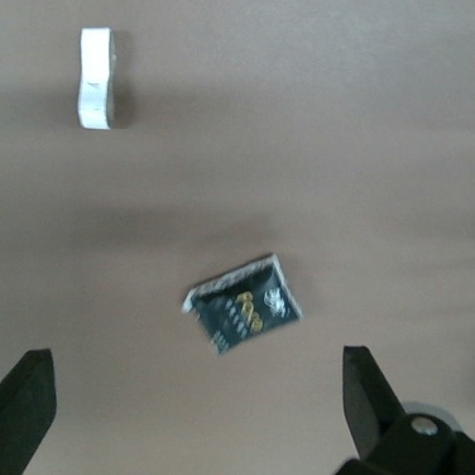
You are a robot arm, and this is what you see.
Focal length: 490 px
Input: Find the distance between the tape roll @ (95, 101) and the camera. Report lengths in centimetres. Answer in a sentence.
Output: It's about 35.1 cm away.
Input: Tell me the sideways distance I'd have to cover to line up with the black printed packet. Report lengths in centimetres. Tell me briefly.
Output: About 2.4 cm to the right, I think.
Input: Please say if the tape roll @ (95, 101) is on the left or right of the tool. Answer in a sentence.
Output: I'd say left.
